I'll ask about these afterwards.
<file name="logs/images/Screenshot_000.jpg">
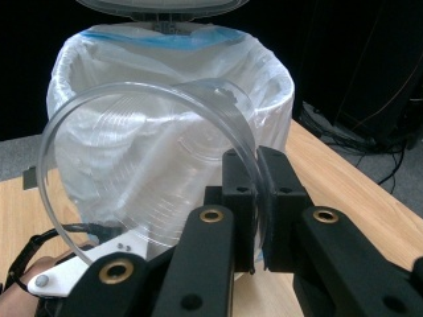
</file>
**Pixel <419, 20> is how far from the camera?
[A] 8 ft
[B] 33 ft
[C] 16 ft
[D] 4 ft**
[D]

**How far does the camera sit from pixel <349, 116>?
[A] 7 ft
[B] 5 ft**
[B]

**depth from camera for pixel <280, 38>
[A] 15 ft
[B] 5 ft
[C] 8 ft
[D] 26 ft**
[B]

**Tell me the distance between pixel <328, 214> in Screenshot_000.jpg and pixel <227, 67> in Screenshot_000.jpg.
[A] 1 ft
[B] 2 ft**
[A]

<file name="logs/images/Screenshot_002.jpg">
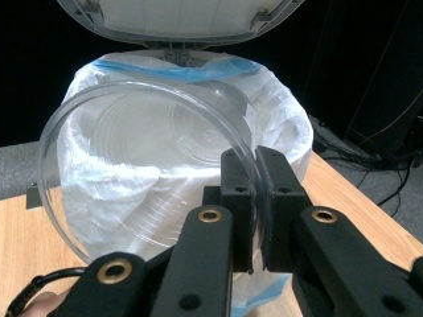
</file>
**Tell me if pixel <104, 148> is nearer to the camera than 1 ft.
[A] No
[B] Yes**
[B]

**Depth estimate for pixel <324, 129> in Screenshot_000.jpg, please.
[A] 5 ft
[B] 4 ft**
[A]

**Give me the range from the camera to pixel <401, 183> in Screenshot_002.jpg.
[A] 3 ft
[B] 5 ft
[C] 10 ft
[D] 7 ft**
[B]

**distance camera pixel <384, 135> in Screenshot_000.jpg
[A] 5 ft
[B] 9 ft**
[A]

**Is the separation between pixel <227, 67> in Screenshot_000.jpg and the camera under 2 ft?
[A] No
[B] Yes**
[B]

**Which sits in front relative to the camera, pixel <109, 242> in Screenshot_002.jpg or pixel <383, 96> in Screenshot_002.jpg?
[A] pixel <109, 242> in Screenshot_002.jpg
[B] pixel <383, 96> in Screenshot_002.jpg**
[A]

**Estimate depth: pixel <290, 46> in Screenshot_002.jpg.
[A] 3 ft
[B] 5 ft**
[B]

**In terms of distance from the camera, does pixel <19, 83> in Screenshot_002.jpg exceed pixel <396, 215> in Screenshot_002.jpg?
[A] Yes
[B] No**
[B]

